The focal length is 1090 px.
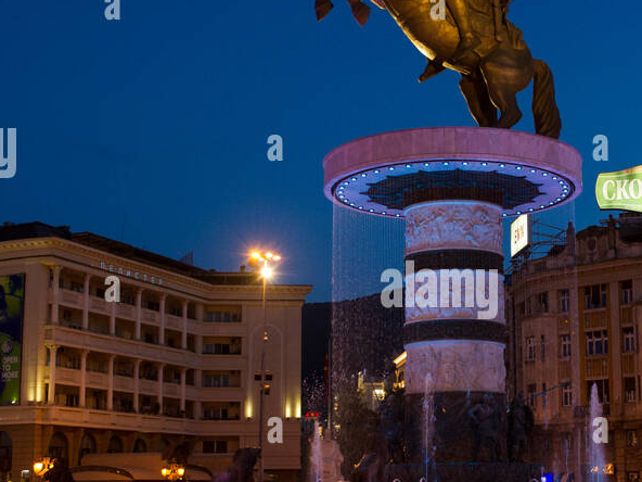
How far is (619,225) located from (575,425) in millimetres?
16221

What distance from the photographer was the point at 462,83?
3280cm

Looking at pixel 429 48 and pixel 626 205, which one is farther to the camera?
pixel 626 205

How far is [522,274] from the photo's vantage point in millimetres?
73556

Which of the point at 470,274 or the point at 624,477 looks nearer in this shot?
the point at 470,274

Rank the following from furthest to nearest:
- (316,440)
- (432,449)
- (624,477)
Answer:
(624,477)
(316,440)
(432,449)

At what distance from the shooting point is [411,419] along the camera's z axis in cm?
2954

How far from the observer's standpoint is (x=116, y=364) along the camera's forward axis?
246 ft

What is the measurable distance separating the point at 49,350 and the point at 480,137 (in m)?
44.9

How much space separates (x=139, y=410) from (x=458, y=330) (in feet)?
159

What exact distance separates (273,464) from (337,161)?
49590 mm

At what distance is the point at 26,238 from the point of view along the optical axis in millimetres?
71403

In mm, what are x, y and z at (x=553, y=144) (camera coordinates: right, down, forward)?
(6597, -2736, 30753)

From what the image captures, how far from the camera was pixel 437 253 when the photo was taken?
30235 mm

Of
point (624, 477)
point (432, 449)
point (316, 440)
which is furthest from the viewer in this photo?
point (624, 477)

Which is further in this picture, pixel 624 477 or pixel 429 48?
pixel 624 477

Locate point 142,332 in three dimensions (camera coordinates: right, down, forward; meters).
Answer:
(-12.33, 6.44, 77.40)

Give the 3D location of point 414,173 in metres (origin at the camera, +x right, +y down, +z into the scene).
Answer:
(2.70, -1.94, 31.37)

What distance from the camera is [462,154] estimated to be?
29.8 metres

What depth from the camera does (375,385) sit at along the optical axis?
69.2 metres

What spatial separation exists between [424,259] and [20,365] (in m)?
43.2

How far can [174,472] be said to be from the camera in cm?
6082

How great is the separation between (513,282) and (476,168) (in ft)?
148
